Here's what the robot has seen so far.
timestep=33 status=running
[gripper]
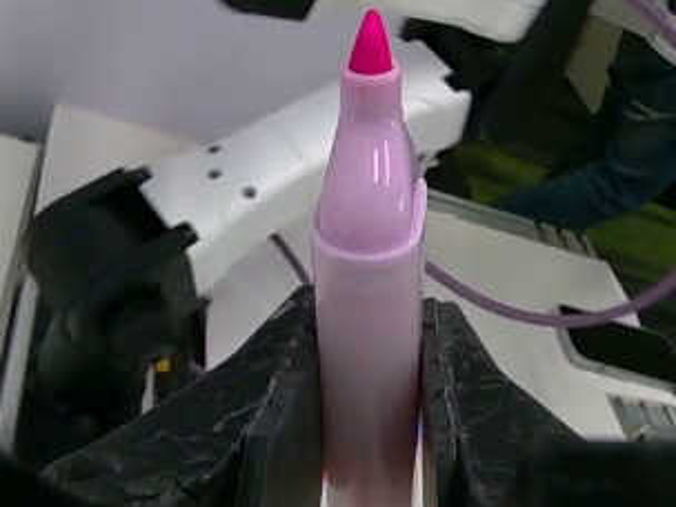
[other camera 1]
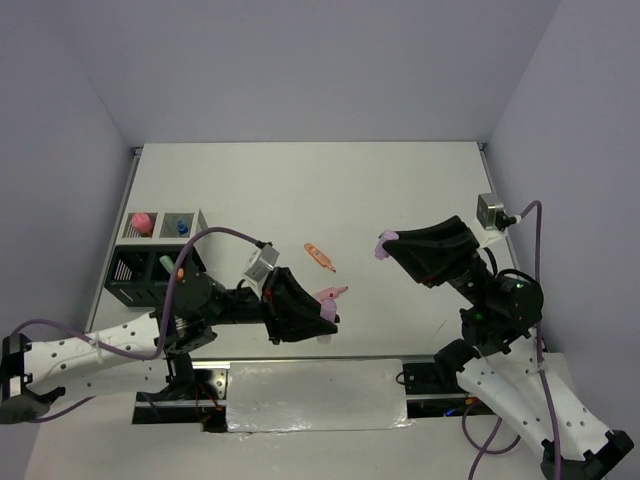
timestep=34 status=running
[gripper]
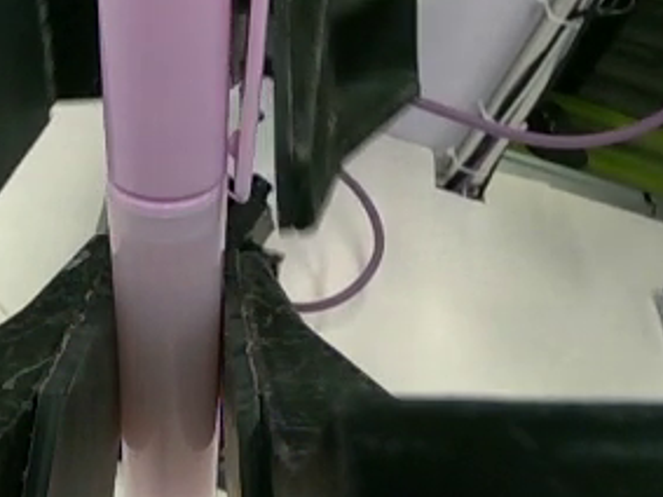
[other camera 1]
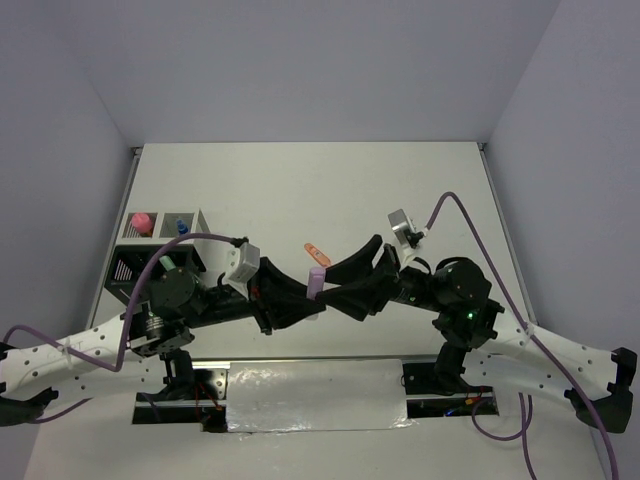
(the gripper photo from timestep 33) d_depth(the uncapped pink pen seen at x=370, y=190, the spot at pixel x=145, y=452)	2.2 centimeters.
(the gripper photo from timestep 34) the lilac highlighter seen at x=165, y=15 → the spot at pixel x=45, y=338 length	3.7 centimeters.
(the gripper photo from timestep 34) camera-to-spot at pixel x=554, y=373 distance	73.7 centimeters.
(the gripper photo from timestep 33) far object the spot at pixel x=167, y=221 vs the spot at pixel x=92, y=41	The spot at pixel x=92, y=41.
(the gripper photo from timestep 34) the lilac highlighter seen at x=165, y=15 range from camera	9.1 centimeters.
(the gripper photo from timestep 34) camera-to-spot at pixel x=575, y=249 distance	86.3 centimeters.
